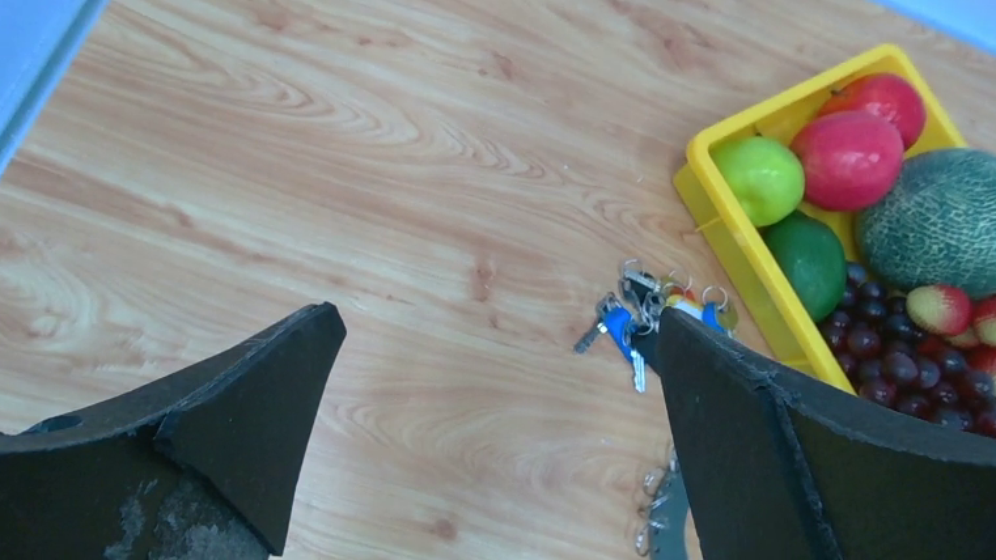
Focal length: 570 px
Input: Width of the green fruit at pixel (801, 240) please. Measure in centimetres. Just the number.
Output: 4.9
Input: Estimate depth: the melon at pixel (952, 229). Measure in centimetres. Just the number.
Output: 39.7
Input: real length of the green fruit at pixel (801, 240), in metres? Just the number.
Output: 0.072
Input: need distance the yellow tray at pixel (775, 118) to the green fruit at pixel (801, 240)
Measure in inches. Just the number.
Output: 4.1
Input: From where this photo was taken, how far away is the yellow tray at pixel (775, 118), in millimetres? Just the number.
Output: 452
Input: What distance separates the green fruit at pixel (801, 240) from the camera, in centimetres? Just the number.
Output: 41.7
